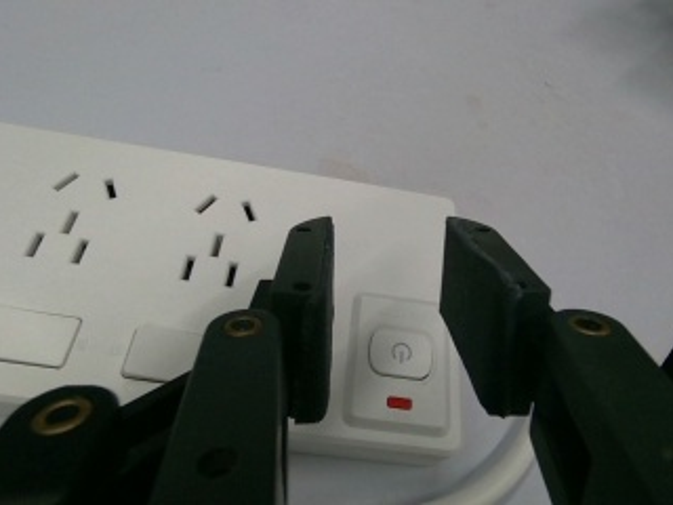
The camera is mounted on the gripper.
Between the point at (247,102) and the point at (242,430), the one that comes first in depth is the point at (242,430).
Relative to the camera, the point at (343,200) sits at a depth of 15 centimetres.
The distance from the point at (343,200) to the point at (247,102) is 8 centimetres.
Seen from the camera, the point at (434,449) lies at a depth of 12 centimetres.
